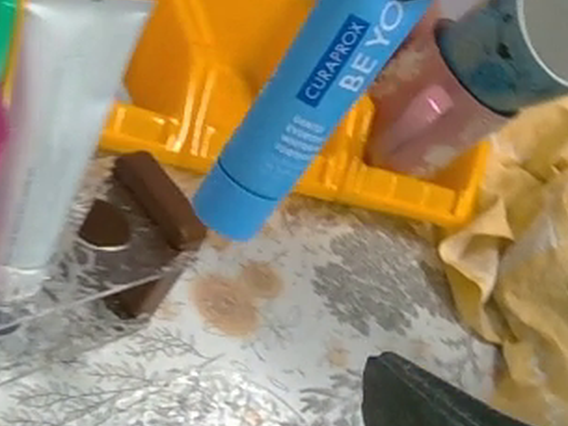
camera depth of the surface at <446, 218>:
62 cm
the surface at <362, 73> camera depth:
28 cm
distance from camera to the surface at <367, 272>:
58 cm
